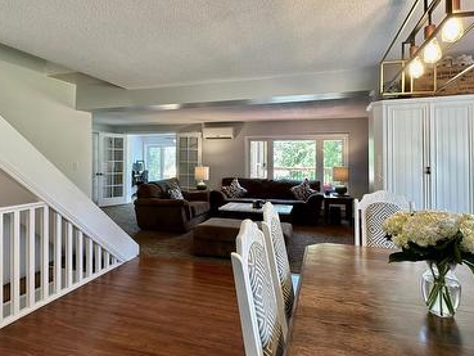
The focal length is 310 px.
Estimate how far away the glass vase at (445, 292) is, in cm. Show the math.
Edge pixels: (435, 265), (435, 316)
Real size: about 18.7 cm
Apparent size = 316 - 265 = 51 px
Depth = focal length * real size / apparent size = 310 * 18.7 / 51 = 113.7 cm
